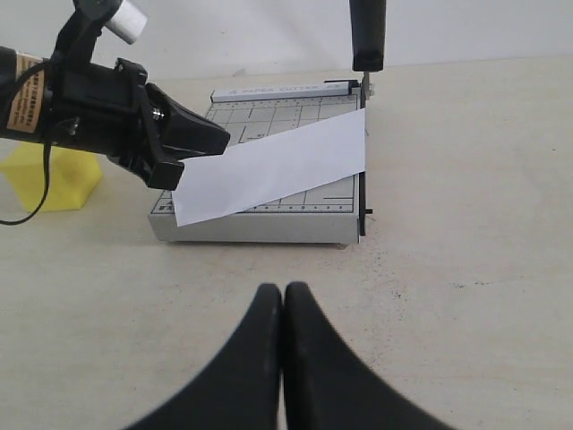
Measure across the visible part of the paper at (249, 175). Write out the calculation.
Physical size: about 18.2 cm
Edges: (173, 197), (365, 142)
Apparent size = sqrt((365 - 173)^2 + (197 - 142)^2) = 200 px
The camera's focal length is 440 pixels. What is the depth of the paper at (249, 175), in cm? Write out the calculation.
Depth = focal length * physical size / apparent size = 440 * 18.2 / 200 = 40.0 cm
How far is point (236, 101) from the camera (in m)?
0.522
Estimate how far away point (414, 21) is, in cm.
58.4
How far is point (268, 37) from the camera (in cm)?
63.5
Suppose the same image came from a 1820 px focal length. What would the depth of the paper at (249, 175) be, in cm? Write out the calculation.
Depth = focal length * physical size / apparent size = 1820 * 18.2 / 200 = 165.6 cm
